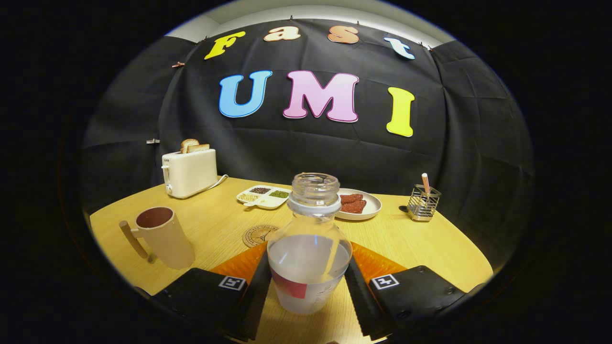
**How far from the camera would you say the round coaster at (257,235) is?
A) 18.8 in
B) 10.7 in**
B

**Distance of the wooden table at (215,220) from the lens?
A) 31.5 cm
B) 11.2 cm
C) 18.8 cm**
A

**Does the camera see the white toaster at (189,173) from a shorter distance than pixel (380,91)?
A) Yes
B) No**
A

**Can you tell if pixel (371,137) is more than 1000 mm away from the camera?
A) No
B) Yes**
A

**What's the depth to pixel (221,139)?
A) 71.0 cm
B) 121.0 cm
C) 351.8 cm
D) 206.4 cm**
A

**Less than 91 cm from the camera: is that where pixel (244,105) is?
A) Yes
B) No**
A

